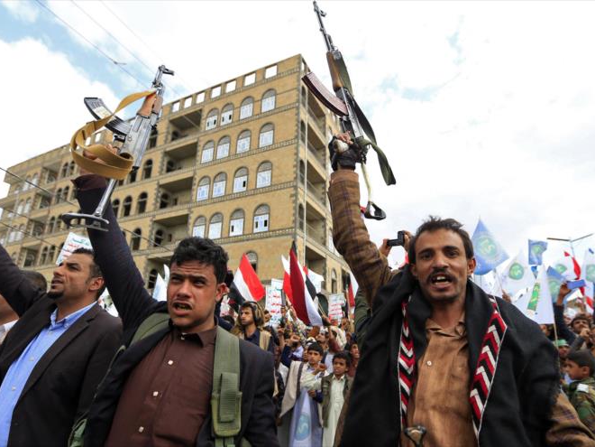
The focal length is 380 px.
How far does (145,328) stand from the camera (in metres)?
2.09

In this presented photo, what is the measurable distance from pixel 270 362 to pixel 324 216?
2454 centimetres

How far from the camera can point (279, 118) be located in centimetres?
2565

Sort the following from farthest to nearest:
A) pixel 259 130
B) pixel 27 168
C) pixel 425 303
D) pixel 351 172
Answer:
pixel 27 168, pixel 259 130, pixel 351 172, pixel 425 303

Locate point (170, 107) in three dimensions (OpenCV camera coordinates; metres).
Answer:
(-10.29, -9.49, 31.58)

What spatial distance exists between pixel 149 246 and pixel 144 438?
27.4m

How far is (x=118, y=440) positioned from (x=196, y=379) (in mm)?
398

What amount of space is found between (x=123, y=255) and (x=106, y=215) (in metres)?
0.26

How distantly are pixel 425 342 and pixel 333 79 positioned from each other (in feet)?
6.90

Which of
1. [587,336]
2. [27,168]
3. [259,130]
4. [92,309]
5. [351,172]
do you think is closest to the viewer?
[351,172]

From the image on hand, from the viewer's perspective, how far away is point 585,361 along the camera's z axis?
3.84 m

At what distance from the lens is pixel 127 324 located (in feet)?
7.54

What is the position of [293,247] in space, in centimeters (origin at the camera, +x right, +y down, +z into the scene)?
(-10, 67, 1062)

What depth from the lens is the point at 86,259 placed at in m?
2.83

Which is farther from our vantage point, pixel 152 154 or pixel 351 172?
pixel 152 154

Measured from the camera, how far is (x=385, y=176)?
2608 millimetres

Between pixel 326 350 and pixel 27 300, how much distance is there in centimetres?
509

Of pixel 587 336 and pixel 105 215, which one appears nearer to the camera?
pixel 105 215

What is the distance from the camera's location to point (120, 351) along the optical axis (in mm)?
2005

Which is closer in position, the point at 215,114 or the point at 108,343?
the point at 108,343

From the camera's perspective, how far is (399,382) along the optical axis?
1622 mm

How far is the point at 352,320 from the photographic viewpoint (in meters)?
10.0

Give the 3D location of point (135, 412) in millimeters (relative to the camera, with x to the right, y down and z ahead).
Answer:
(-744, 867, 1791)
